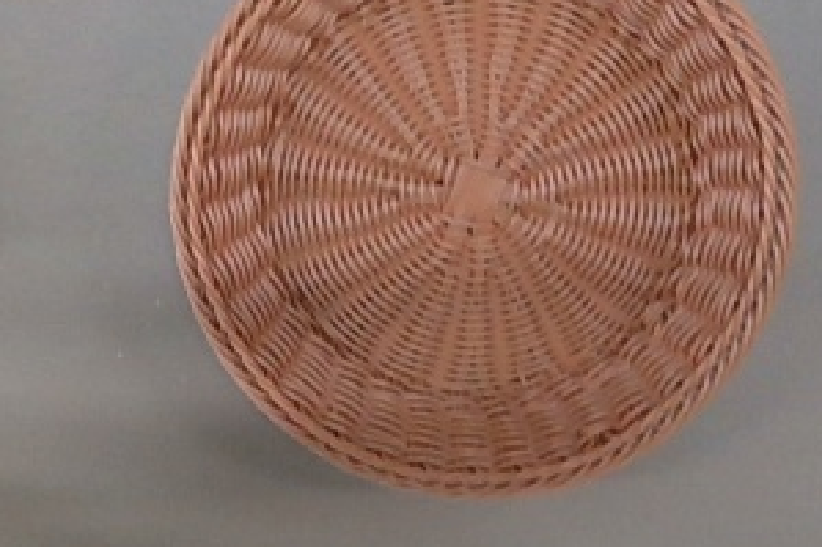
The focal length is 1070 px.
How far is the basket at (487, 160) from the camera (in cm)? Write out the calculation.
Physical span ≈ 28.9 cm
Opposite edges: (174, 185), (795, 185)
Span in pixels = 795 - 174 = 621 px
Distance = focal length · physical span / span in pixels = 1070 · 28.9 / 621 = 49.8 cm
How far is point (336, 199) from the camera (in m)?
0.545
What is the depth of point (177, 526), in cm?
59.8
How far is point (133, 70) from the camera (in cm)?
54.8
